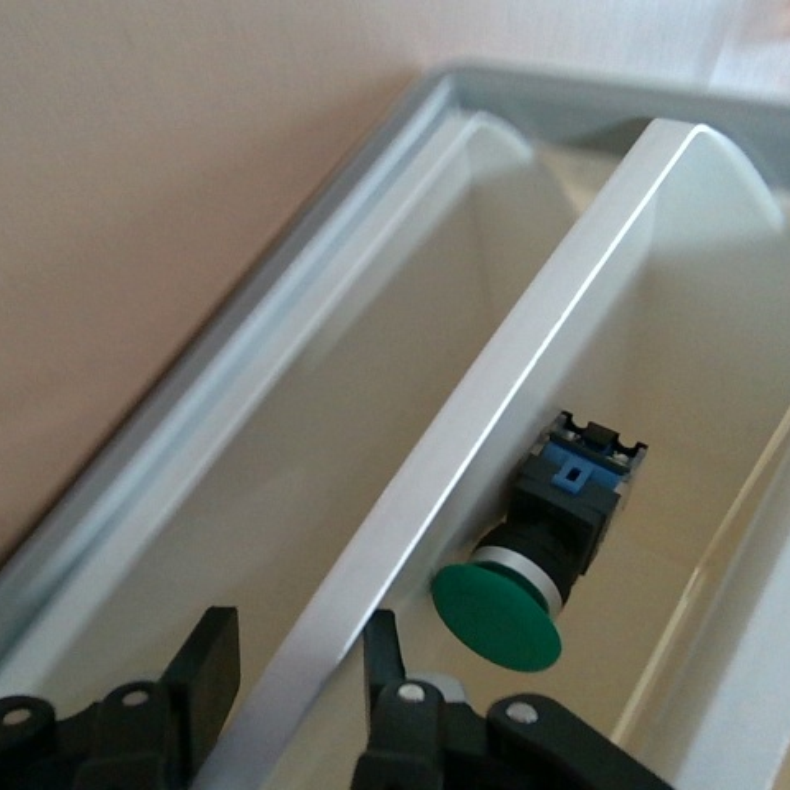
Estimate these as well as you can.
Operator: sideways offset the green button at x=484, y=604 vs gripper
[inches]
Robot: right 2.0
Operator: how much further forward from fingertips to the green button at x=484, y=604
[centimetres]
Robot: 1.2
